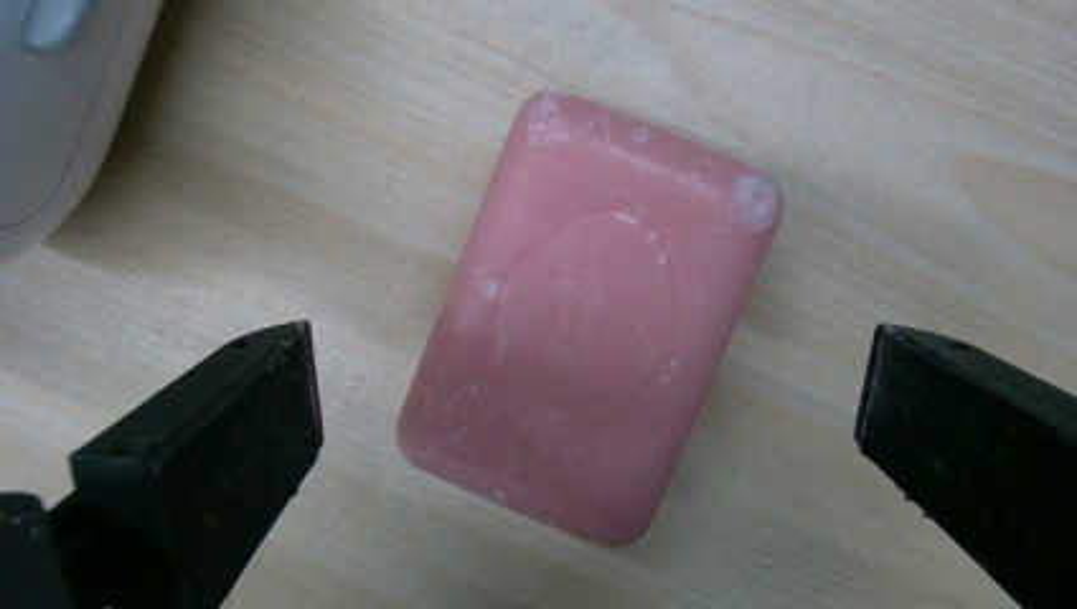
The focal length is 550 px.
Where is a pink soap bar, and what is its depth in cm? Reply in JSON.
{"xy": [626, 224], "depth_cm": 9.8}
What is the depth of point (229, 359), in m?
0.076
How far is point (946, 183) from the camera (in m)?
0.123
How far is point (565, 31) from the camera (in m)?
0.125
